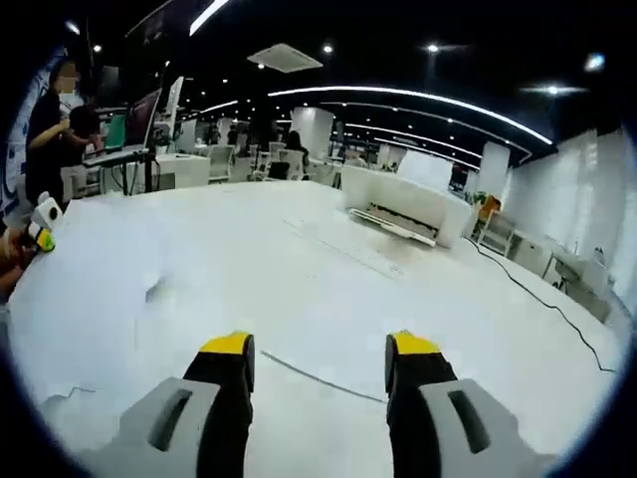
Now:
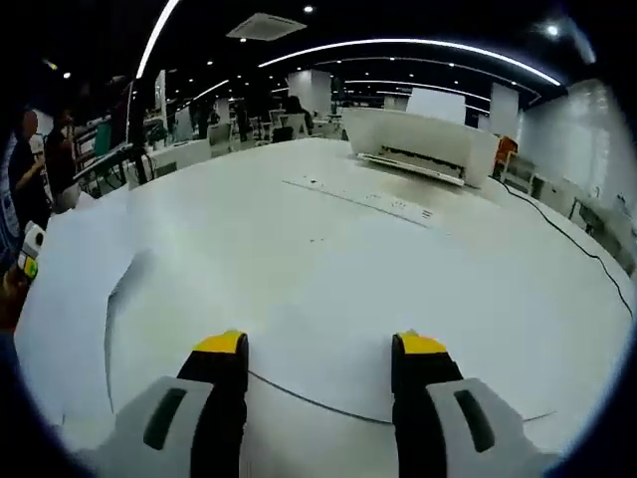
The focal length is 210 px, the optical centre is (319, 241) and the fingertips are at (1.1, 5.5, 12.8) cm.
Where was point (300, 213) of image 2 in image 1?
[297, 255]
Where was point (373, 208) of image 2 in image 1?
[356, 260]
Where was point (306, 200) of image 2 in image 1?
[301, 244]
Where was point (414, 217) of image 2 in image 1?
[388, 271]
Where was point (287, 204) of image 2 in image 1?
[286, 245]
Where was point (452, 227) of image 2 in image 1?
[420, 282]
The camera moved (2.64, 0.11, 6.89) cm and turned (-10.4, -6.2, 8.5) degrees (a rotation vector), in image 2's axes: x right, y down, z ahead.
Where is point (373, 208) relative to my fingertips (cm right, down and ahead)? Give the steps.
Match in image 1: (356, 260)
Lens distortion: small
Without the rotation = (356, 260) rotated by (10.4, 6.2, -8.5) degrees = (380, 214)
Shift in x = 380 - 373 = 7 px, too small to triangulate
Depth ≈ 27.9 cm
Right of the camera ≈ 7.5 cm
Down from the camera ≈ -4.5 cm
From the fingertips = (right, down, depth) - fingertips = (7.5, -4.5, 27.9) - (1.1, 5.5, 12.8) = (6.4, -10.0, 15.1) cm
Between the fingers? no
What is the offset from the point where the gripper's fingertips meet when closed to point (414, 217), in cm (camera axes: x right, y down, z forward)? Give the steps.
Match in image 1: (388, 271)
Lens distortion: small
Without the rotation = (388, 271) rotated by (10.4, 6.2, -8.5) degrees = (415, 221)
Shift in y = 221 - 217 = 4 px, too small to triangulate
Depth ≈ 26.0 cm
Right of the camera ≈ 12.8 cm
Down from the camera ≈ -3.2 cm
From the fingertips = (right, down, depth) - fingertips = (12.8, -3.2, 26.0) - (1.1, 5.5, 12.8) = (11.7, -8.7, 13.2) cm
Between the fingers? no
